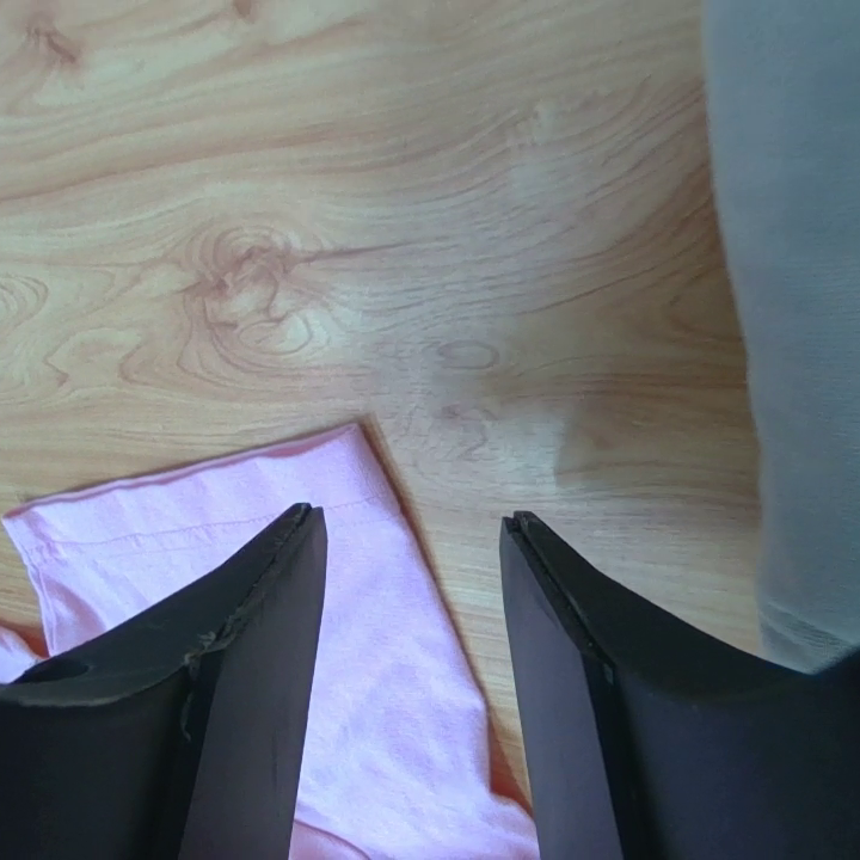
[request] Robot self-check: advance 30 mm in gripper direction; still short of the pink cloth at pixel 127,539?
[A] Yes
[B] No
[reply] A
[request] Before grasping the pink cloth at pixel 127,539, does the gripper need to go left?
[A] Yes
[B] No
[reply] A
